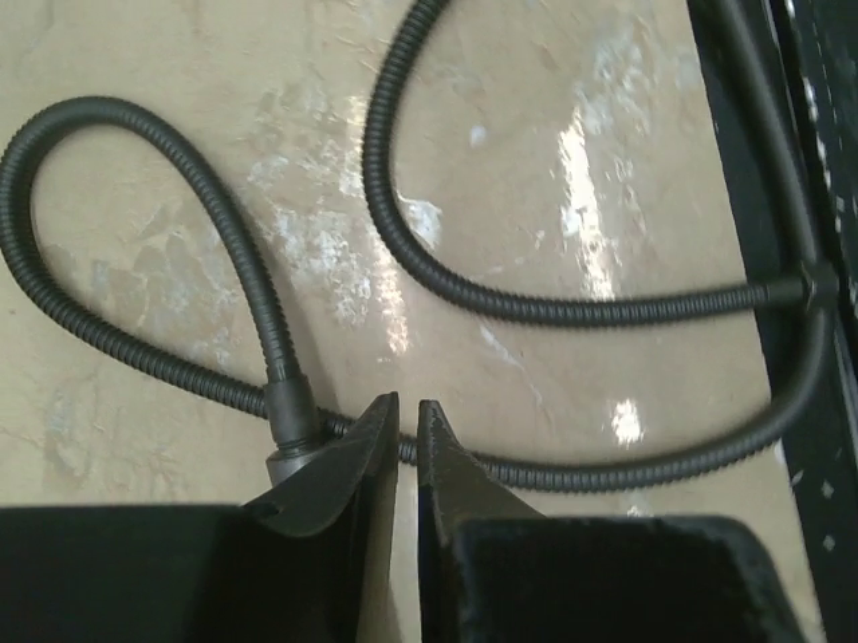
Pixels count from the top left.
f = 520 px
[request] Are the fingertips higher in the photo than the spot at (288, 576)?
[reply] yes
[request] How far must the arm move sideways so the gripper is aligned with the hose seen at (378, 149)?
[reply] 0.019 m to the left
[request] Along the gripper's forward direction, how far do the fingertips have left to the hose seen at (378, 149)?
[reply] 0.146 m
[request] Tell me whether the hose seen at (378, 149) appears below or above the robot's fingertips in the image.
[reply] above
